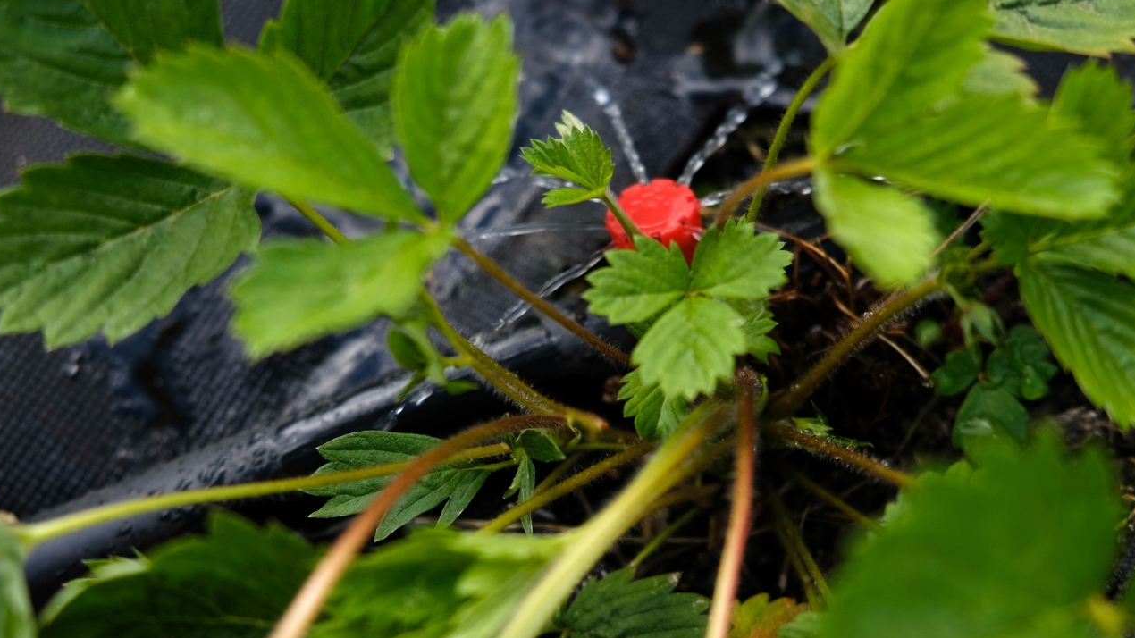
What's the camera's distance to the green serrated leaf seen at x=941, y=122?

It's about 0.127 m away.

